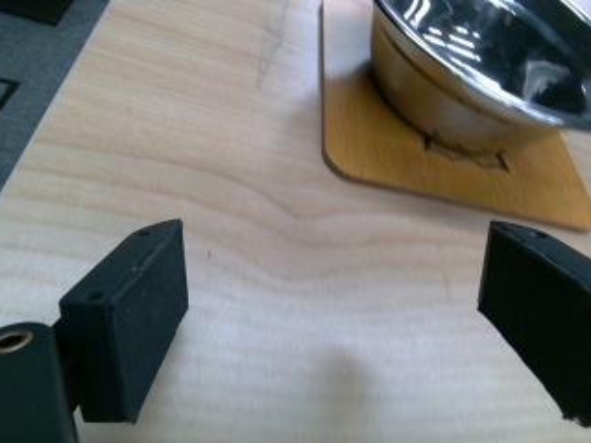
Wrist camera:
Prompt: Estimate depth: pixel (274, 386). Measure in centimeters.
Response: 11.4cm

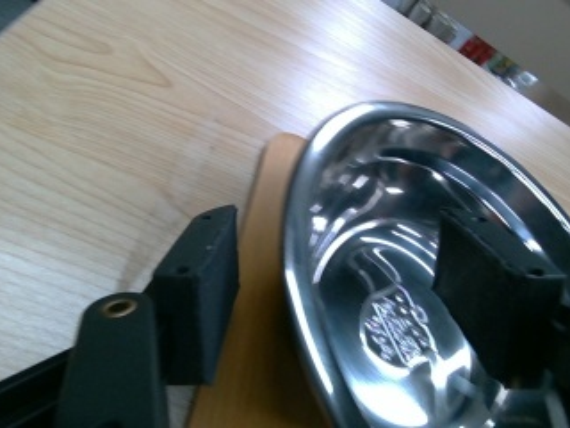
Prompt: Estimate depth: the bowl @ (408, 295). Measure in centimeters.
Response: 13.8cm

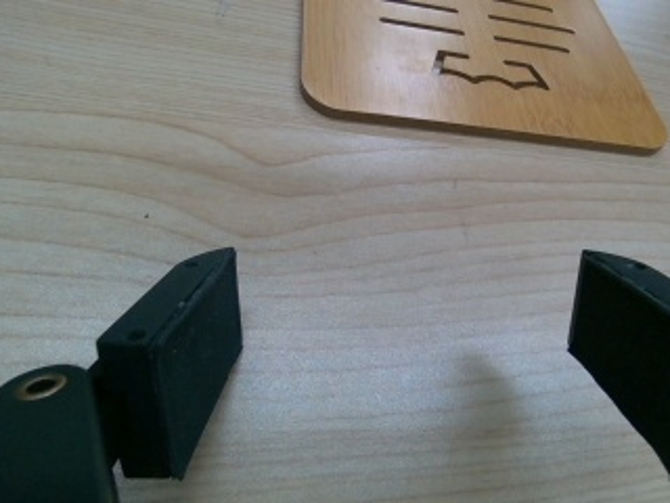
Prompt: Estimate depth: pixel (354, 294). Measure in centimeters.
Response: 11.7cm

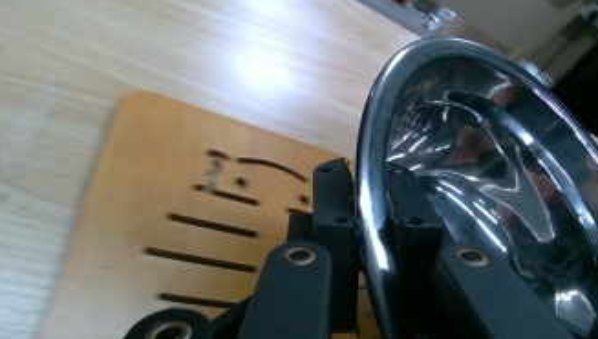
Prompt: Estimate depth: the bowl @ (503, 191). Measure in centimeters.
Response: 17.0cm

